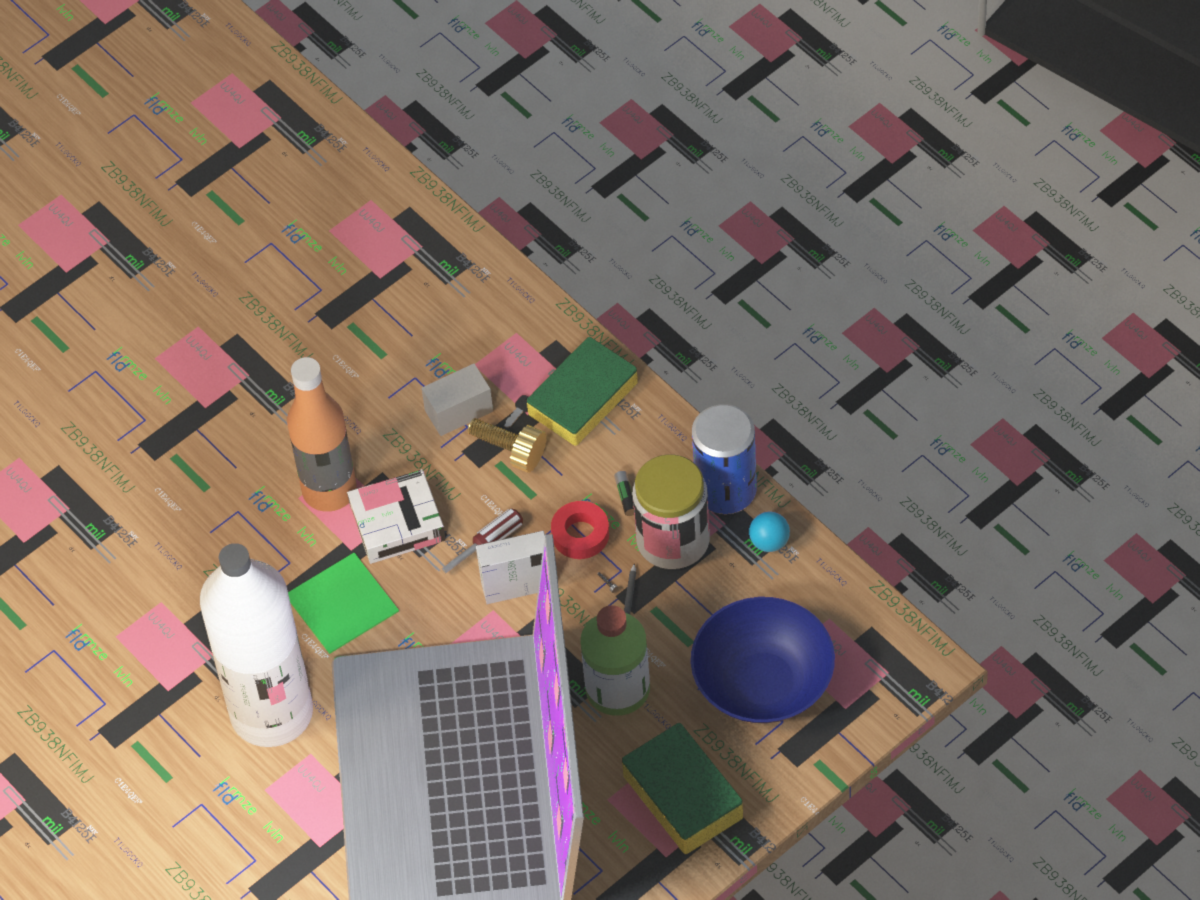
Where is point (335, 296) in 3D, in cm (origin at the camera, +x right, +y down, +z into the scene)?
(-29.5, -17.1, 454.0)

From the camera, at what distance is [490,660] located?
4.264 metres

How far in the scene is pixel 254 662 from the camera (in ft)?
13.409

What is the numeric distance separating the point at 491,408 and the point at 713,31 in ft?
4.665

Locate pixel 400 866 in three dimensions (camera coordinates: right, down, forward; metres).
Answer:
(-0.203, 0.423, 4.140)

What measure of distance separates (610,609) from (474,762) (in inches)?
8.72

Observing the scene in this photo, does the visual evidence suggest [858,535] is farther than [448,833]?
Yes

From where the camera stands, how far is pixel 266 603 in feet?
13.237

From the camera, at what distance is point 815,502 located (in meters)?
5.296

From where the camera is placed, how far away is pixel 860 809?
5.052 metres

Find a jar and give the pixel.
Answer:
(671, 511)

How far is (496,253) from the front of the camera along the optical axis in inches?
179.57

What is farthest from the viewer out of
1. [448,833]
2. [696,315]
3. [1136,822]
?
[696,315]

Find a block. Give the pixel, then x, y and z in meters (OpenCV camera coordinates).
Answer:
(457, 399), at (-0.154, -0.055, 4.403)

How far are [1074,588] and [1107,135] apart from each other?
726mm

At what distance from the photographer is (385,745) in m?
4.216

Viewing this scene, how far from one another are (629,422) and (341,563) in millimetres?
353

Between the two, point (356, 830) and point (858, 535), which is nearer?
point (356, 830)

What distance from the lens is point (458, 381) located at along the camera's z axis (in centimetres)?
441.6
